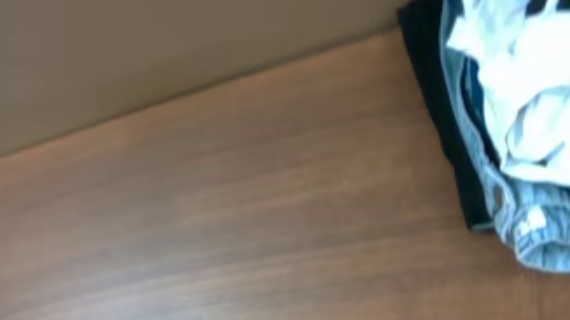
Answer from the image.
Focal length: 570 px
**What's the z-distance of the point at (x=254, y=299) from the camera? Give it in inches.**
Roughly 21.6 inches.

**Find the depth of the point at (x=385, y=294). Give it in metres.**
Roughly 0.498 metres.

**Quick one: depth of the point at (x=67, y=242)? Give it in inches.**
Roughly 27.2 inches.

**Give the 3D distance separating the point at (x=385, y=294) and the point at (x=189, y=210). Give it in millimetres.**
Roughly 245 millimetres.

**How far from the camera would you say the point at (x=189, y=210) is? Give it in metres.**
Roughly 0.631 metres.

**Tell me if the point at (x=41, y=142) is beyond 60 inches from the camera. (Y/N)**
N.

